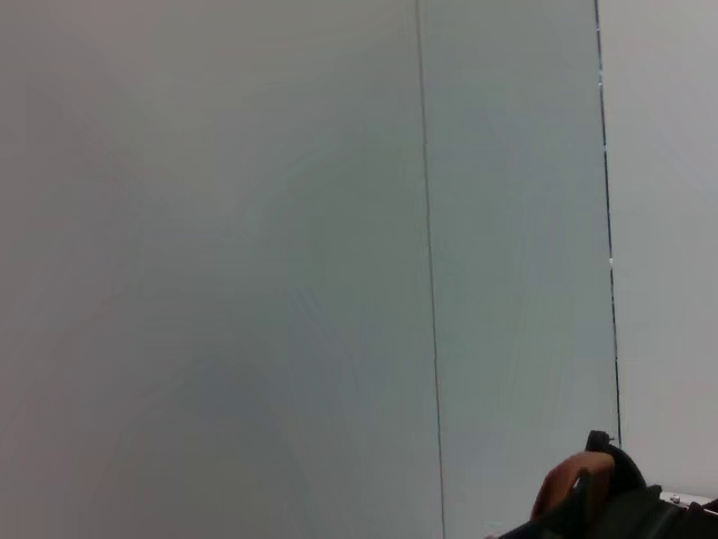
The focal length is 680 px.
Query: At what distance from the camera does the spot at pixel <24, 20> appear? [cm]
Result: approximately 36.9 centimeters
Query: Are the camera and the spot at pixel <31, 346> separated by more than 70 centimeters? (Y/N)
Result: N
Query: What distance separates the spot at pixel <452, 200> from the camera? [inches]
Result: approximately 24.8 inches
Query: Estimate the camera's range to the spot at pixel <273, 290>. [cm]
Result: approximately 47.9 centimeters
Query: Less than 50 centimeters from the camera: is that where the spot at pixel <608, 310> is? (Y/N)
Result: N
